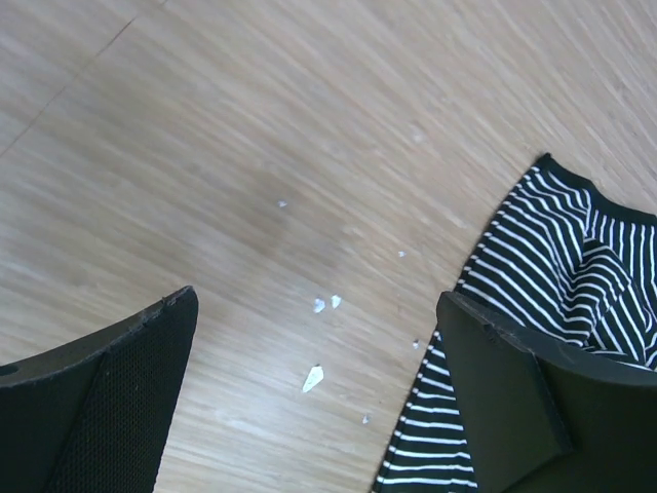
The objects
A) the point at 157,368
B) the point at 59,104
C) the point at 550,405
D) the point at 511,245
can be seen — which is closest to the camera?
the point at 550,405

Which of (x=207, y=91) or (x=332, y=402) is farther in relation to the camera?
(x=332, y=402)

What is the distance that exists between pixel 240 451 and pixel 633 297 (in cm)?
30.0

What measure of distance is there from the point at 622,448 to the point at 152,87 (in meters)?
0.203

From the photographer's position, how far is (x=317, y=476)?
23.1cm

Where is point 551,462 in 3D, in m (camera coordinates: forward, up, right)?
(0.077, -0.041, 0.043)

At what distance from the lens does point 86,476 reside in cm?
7.8

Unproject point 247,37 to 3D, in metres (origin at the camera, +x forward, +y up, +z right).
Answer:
(0.199, 0.105, -0.041)

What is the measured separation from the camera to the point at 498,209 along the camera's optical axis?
0.279 meters

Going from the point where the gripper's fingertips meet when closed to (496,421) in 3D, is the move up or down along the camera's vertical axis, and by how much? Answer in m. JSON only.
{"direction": "down", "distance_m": 0.025}

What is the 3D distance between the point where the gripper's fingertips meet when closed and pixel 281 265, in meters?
0.068

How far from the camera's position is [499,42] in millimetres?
271

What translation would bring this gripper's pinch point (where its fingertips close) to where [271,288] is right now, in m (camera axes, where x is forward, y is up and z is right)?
(0.063, -0.002, -0.027)

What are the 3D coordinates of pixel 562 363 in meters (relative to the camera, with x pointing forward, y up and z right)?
(0.079, -0.023, 0.046)

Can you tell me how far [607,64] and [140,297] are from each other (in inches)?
15.04

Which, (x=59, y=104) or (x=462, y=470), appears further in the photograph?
(x=462, y=470)

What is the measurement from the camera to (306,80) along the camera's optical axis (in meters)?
0.214

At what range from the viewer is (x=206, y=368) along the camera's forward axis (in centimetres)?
20.0

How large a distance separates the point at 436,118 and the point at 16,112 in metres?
0.216

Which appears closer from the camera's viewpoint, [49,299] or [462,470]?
[49,299]

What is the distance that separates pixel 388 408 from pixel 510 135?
202 mm

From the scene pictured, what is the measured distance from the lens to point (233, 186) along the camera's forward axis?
20.0 cm

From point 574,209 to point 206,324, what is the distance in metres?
0.260

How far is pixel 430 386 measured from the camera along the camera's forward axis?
0.260 meters

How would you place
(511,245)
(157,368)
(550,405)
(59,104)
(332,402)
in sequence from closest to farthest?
(550,405), (157,368), (59,104), (332,402), (511,245)

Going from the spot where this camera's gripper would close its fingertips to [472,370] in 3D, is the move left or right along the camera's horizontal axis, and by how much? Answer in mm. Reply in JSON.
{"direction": "right", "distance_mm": 45}

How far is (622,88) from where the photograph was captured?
333 mm
